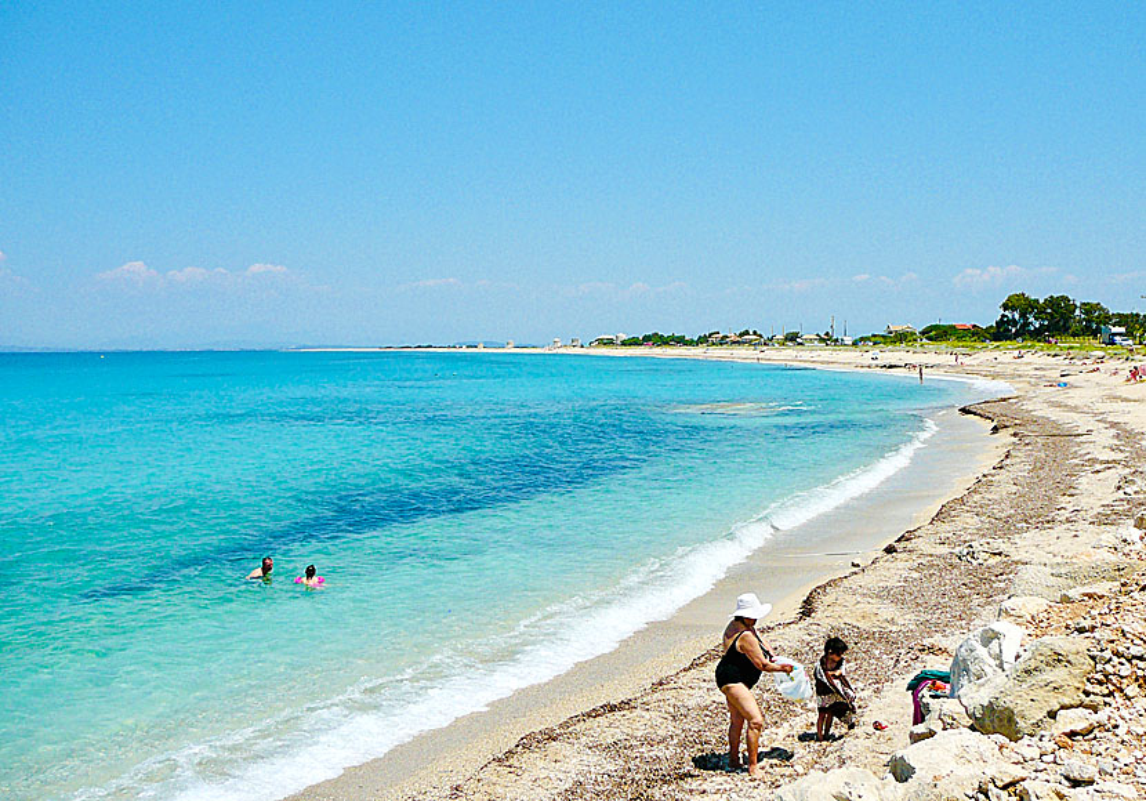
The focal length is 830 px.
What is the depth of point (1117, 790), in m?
5.738
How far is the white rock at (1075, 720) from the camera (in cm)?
652.3
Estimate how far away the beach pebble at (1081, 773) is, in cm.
584.0
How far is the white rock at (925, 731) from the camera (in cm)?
709.8
